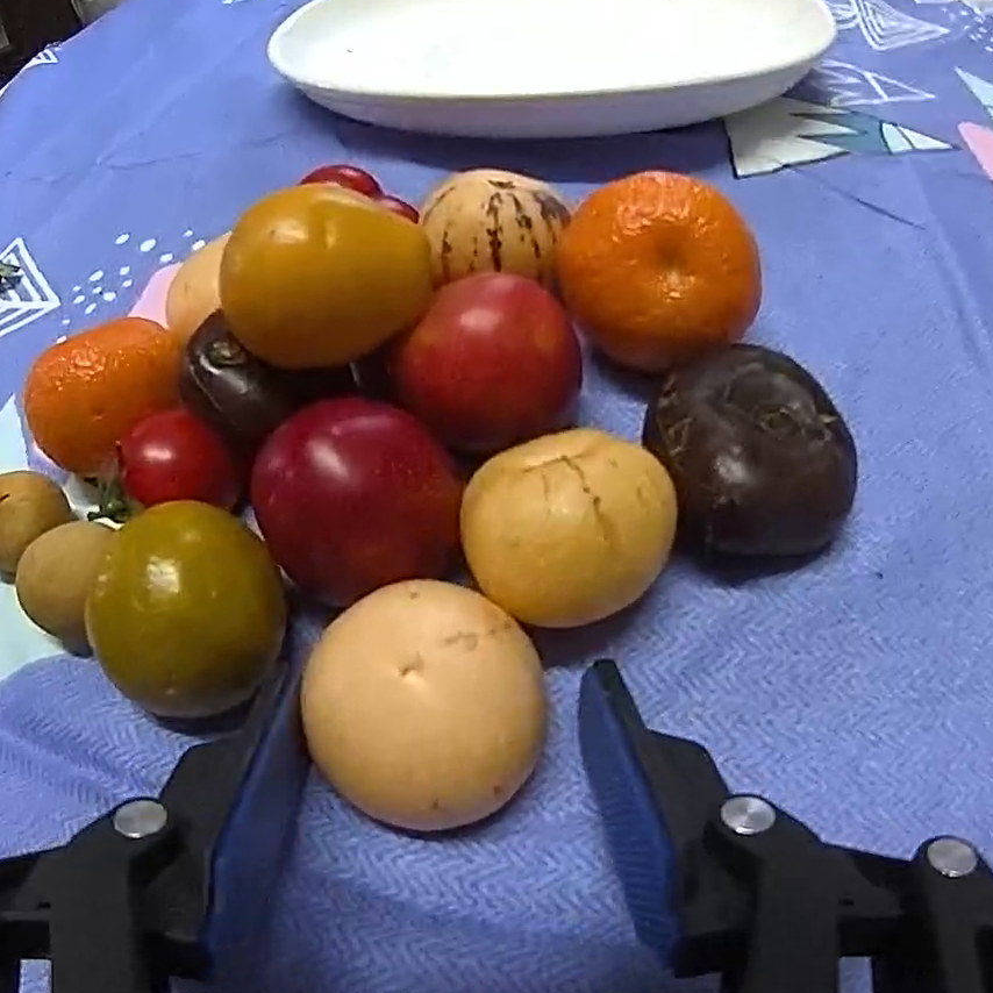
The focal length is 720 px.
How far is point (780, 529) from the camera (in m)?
0.121
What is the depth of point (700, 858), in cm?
7.1
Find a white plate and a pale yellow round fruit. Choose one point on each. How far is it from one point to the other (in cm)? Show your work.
White plate: at (529, 37), depth: about 29.5 cm
Pale yellow round fruit: at (420, 687), depth: about 10.3 cm
Gap in the image plane: about 25.7 cm
Depth gap = 29.5 - 10.3 = 19.2 cm
Straight-line distance = sqrt(gap in the image plane^2 + depth gap^2) = sqrt(25.7^2 + 19.2^2) = 32.1 cm
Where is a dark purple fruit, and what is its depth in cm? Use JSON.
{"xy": [756, 451], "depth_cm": 12.2}
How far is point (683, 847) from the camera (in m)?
0.072
